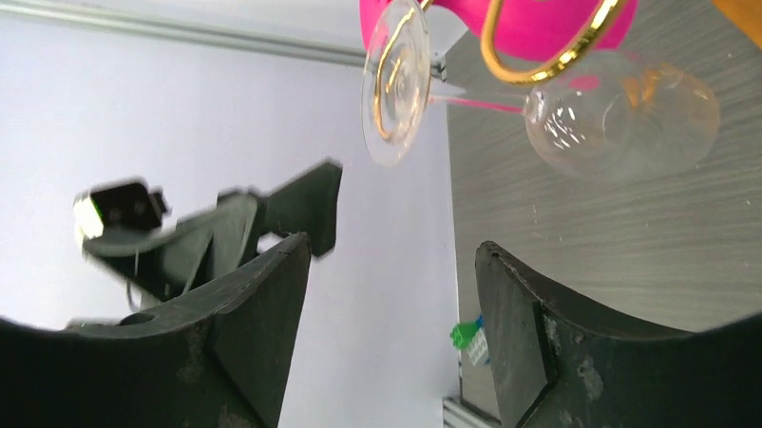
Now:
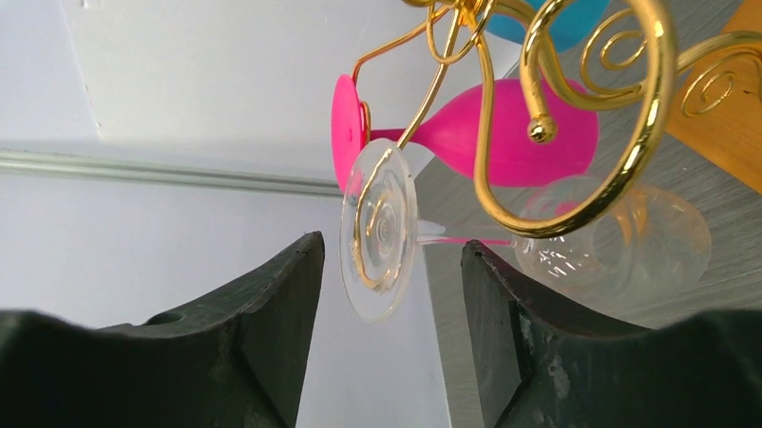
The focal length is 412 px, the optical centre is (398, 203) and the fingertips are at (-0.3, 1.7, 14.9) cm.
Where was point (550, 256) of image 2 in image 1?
[556, 127]
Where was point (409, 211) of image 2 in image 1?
[423, 69]
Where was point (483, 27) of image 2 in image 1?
out of view
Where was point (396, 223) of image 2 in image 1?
[411, 80]
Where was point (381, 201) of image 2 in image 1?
[400, 60]
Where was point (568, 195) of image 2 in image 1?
[587, 68]
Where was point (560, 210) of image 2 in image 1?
[573, 83]
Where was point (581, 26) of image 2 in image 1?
out of view
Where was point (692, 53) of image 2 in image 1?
out of view
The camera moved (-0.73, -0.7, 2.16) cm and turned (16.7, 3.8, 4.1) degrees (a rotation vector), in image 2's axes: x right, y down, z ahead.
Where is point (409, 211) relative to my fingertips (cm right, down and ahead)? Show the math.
Same point in image 1: (423, 69)
Lens distortion: small
Corrected for the turn = (423, 69) rotated by (-16.7, -3.8, -4.1) degrees = (390, 193)
Shift in x = 390 - 409 = -19 px
Pixels from centre = 390 - 398 = -8 px
Depth = (focal length * move right - pixels from centre * move ahead) / shift = (412 * (-0.73) - (-8) * 2.16) / (-19) = (-300.76 - (-17.28)) / (-19) = -283.48 / (-19) = 14.9 cm
Right of the camera = (x - centre x) * depth / focal length = (409 - 398) * 14.9 / 412 = 0.4 cm
Down from the camera = (y - centre y) * depth / focal length = (211 - 203) * 14.9 / 412 = 0.3 cm
Offset = (right, down, depth) - fingertips = (0.4, 0.3, 14.9) - (-0.3, 1.7, 14.9) = (0.7, -1.4, 0.0) cm
Between the fingers? maybe
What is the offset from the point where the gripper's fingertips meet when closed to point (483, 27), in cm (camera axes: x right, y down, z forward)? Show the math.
Same point in image 1: out of view, so can't triangulate
Estimated depth: about 14.8 cm
Right of the camera = (x - centre x) * depth / focal length = (483 - 398) * 14.8 / 412 = 3.1 cm
Down from the camera = (y - centre y) * depth / focal length = (27 - 203) * 14.8 / 412 = -6.3 cm
Offset = (right, down, depth) - fingertips = (3.1, -6.3, 14.8) - (-0.3, 1.7, 14.9) = (3.4, -8.0, -0.1) cm
Between the fingers? no
